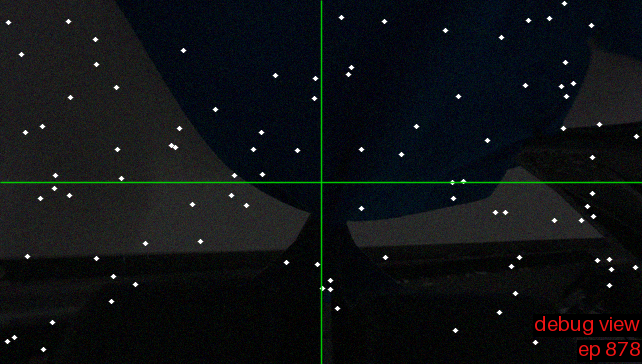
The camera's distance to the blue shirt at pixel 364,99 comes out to 6 in.
